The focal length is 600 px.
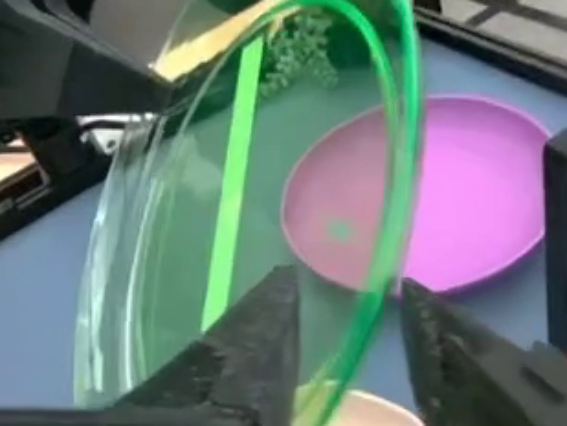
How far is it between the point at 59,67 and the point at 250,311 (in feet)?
0.500

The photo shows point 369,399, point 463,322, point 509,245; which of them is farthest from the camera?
point 509,245

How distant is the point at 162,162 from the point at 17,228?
1.379ft

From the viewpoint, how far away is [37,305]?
1.581ft

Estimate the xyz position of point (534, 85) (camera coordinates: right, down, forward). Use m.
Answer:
(0.207, -0.105, 0.485)

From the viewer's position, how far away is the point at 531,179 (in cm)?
40.1

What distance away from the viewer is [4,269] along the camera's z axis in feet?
1.733

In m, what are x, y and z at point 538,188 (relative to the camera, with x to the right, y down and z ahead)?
(0.168, -0.017, 0.392)

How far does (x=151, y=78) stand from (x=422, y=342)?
0.154 meters

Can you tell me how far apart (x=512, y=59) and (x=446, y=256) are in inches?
8.42

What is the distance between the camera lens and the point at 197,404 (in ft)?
0.199

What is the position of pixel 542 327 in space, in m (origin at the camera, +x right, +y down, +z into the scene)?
(0.147, 0.065, 0.341)

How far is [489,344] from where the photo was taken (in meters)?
0.075

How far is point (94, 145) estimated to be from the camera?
0.582m

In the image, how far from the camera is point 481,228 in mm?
391

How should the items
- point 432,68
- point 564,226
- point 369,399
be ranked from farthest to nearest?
point 432,68 > point 369,399 > point 564,226

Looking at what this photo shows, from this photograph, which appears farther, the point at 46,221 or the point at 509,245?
the point at 46,221

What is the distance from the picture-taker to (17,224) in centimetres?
56.4

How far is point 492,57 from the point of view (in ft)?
1.693

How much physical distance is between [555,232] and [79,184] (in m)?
0.472

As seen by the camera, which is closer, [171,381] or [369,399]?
[171,381]

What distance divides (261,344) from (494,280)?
32.5cm

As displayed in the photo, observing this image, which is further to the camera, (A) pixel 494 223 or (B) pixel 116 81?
(A) pixel 494 223
